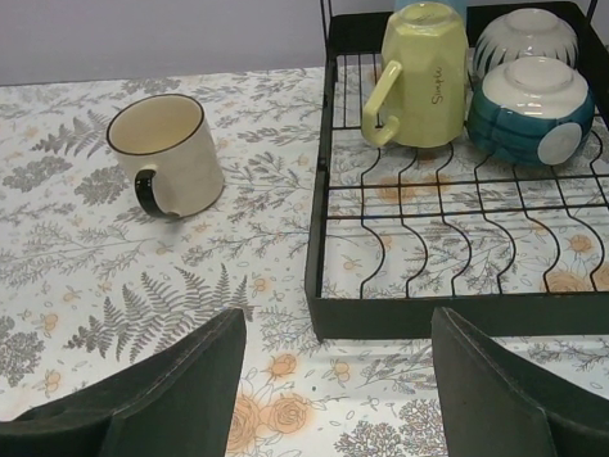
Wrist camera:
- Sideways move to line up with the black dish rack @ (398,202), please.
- 55 millimeters right
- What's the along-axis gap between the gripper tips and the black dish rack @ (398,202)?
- 263 millimeters
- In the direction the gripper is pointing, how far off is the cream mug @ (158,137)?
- 315 millimeters
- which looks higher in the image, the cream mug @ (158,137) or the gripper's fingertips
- the cream mug @ (158,137)
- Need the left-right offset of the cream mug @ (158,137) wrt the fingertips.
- 175 millimeters left
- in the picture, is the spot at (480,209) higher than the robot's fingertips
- yes
